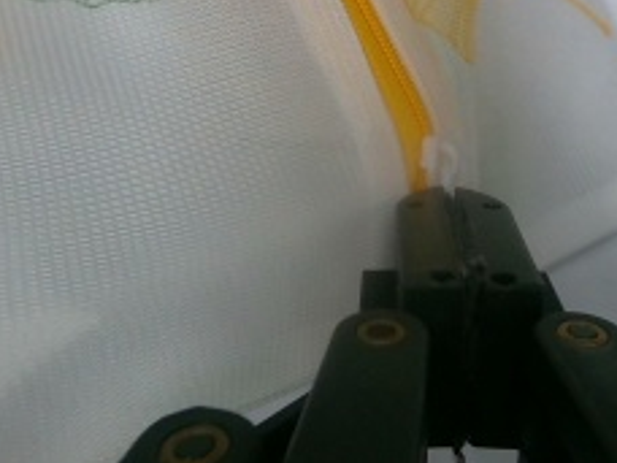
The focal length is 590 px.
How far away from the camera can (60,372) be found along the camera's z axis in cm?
11.6

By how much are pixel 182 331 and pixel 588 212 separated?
0.303 ft

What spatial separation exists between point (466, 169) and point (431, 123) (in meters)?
0.013

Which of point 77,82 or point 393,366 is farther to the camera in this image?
point 77,82

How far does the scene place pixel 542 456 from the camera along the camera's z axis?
0.069 metres

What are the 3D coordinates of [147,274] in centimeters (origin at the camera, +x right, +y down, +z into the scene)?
(-2.7, 0.7, 10.5)

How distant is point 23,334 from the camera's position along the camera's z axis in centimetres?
12.4

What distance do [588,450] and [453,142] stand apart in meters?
0.067

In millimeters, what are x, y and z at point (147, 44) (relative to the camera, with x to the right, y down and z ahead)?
(-34, -40, 129)

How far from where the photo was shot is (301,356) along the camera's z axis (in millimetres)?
102

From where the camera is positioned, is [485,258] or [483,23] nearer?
[485,258]

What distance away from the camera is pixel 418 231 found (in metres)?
0.088

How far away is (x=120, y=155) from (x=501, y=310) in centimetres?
8.6

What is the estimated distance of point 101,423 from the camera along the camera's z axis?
104 mm

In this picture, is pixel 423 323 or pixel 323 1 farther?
pixel 323 1

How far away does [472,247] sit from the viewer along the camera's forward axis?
8.4 cm

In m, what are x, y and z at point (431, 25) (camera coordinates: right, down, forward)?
(0.024, -0.039, 0.109)

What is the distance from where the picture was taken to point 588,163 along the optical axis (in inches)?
5.14

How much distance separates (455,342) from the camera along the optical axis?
7.6 centimetres

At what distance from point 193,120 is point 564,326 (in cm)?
7.0

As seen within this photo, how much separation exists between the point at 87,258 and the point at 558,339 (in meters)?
0.085
